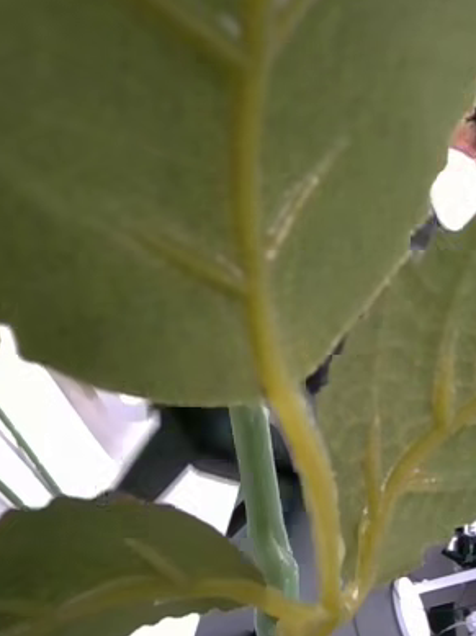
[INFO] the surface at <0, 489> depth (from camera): 44.8 centimeters
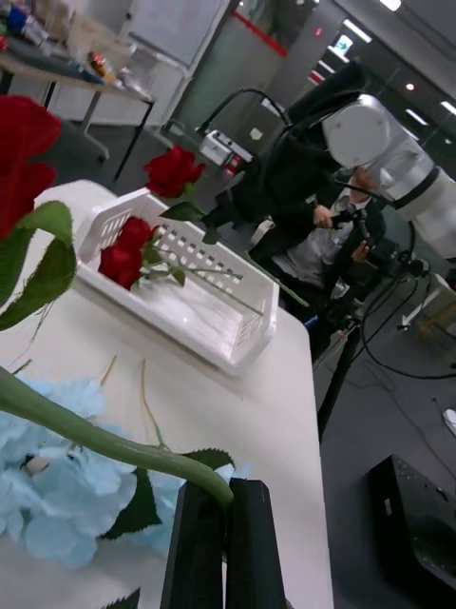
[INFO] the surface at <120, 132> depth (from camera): 415.5 centimeters
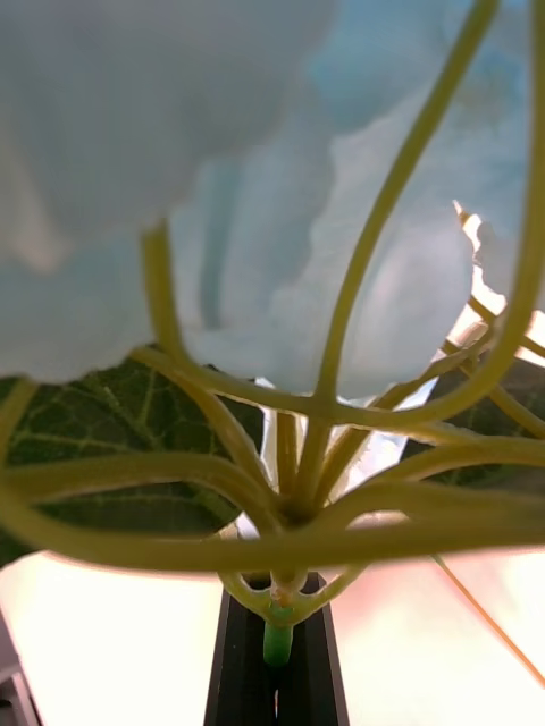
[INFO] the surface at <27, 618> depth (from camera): 43.7 centimeters
